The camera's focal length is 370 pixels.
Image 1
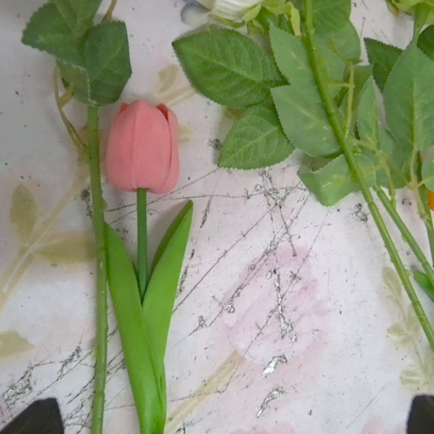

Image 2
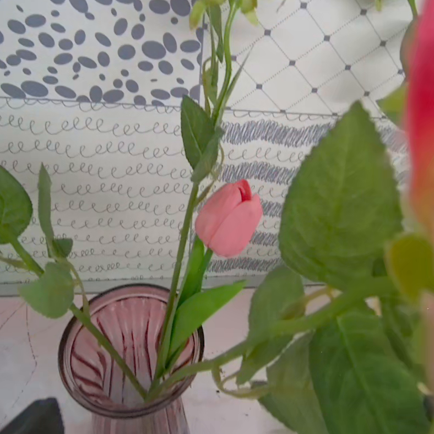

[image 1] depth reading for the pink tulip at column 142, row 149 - 0.17 m.
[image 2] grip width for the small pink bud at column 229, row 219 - 0.04 m.
